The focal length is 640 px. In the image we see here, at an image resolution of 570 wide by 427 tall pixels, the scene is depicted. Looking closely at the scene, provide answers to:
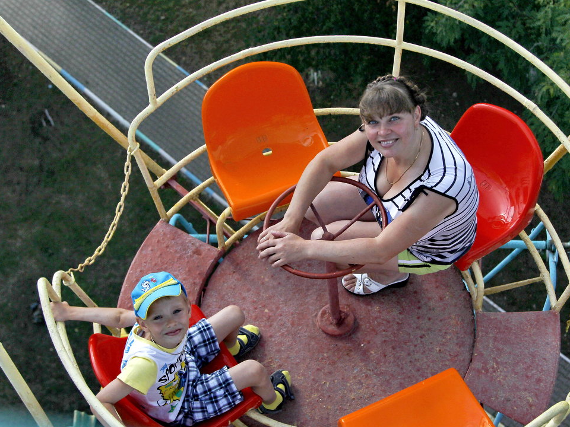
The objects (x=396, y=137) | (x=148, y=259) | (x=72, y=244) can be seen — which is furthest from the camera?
(x=72, y=244)

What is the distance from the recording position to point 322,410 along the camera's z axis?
3.42 metres

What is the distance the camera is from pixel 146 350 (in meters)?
2.92

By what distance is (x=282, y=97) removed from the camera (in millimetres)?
4086

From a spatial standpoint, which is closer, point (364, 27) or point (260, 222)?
point (260, 222)

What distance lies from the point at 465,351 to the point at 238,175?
1.73 m

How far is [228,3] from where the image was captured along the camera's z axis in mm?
7795

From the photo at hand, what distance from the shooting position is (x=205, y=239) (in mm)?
5634

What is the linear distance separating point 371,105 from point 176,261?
69.3 inches

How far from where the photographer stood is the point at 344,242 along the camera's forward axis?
114 inches

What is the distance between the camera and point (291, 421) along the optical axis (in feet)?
11.2

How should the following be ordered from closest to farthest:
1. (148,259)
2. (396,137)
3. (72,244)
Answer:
1. (396,137)
2. (148,259)
3. (72,244)

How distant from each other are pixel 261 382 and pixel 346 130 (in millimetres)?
4172

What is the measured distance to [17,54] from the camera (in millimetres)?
7634

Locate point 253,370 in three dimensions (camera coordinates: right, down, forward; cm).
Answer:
(-15, 77, 316)

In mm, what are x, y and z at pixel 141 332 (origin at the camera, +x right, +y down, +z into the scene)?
(-704, 586, 3198)

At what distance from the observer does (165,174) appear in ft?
13.3

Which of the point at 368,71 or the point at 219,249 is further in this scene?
the point at 368,71

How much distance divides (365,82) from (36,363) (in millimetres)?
4366

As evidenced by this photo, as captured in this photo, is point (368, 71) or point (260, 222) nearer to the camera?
point (260, 222)

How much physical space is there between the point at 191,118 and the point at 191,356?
437 cm

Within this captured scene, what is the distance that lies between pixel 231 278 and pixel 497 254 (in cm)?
348

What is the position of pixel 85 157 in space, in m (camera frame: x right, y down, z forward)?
(-2.12, -0.60, 6.94)
